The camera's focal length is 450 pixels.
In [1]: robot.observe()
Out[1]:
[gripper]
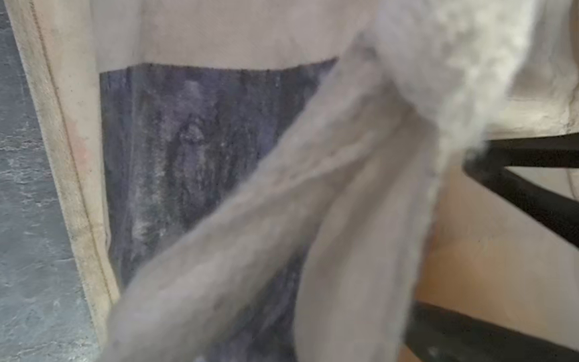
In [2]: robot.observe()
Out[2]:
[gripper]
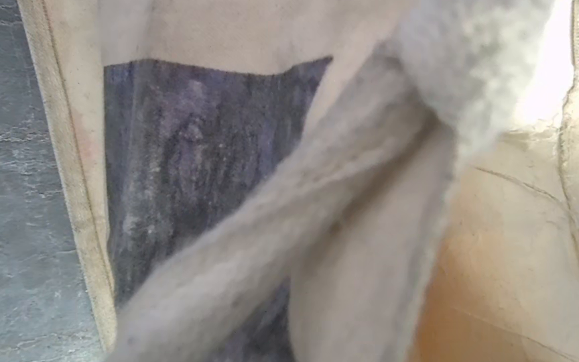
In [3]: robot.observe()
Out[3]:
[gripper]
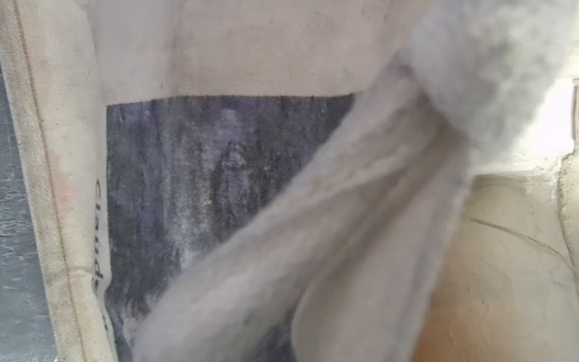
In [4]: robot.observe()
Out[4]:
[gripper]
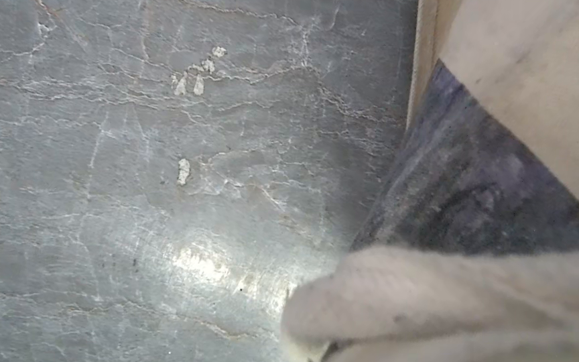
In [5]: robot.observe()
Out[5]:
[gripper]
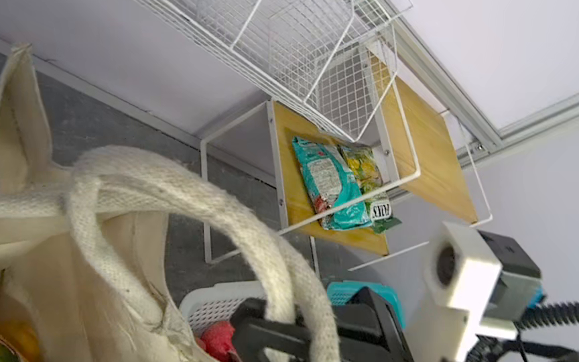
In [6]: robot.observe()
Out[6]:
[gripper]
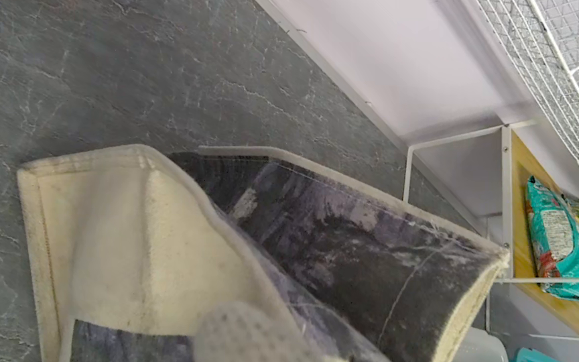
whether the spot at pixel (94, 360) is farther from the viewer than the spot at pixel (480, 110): No.
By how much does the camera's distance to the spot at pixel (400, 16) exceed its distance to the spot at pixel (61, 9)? 15.9 centimeters.
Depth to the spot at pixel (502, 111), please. 62.7 centimeters.
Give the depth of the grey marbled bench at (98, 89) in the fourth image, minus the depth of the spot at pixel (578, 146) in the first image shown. 10.9 centimeters.
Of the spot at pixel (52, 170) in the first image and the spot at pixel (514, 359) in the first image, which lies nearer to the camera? The spot at pixel (514, 359) in the first image.
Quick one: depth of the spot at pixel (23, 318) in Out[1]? 29.3 centimeters.
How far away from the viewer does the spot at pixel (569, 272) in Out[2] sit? 23.6 centimeters.
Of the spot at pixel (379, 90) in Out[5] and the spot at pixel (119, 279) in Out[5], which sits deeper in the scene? The spot at pixel (379, 90) in Out[5].
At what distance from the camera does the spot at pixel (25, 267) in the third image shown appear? 28.0 centimeters.
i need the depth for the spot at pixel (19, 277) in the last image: 33.9 centimeters.
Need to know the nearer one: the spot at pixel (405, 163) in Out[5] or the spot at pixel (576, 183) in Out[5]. The spot at pixel (405, 163) in Out[5].
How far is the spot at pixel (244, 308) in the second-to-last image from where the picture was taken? 22.7 centimeters.
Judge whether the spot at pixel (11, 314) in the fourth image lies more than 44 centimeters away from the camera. No.
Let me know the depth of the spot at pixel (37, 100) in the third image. 26.6 centimeters.
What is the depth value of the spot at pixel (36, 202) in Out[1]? 28.6 centimeters.
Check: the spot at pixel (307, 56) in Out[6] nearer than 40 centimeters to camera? No.
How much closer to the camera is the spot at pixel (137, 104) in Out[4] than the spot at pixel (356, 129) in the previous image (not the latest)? 30.3 centimeters.
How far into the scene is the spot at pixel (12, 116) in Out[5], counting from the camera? 27.9 centimeters.
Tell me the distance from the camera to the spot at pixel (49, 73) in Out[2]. 27.9 centimeters.
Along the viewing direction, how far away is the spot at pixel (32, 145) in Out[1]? 28.1 centimeters.
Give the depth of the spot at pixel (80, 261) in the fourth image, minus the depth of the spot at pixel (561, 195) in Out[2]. 4.3 centimeters.
